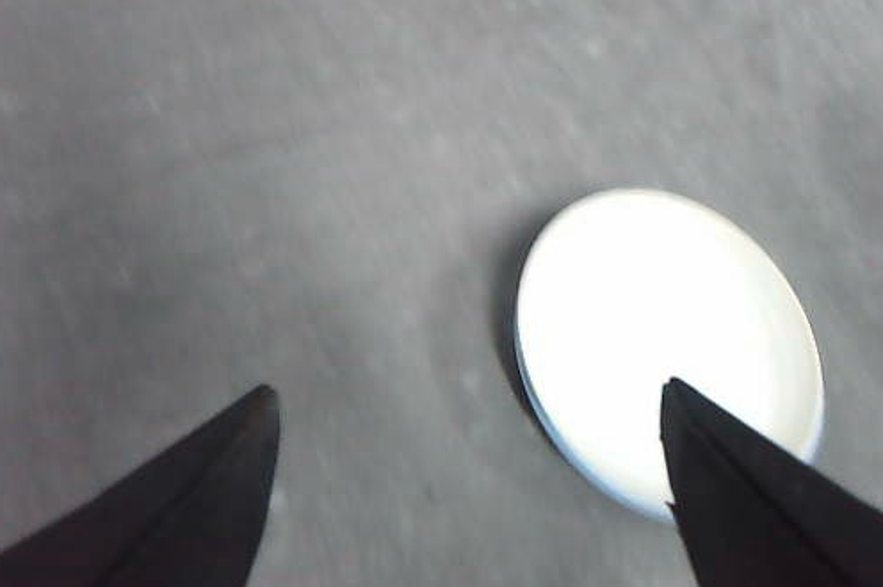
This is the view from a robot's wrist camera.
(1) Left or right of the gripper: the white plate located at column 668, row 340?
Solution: right
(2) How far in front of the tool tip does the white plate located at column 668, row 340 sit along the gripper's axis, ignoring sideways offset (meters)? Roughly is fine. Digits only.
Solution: 0.36
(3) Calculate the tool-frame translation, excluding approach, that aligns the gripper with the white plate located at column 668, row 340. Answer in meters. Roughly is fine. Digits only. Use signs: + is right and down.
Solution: (0.13, 0.19)
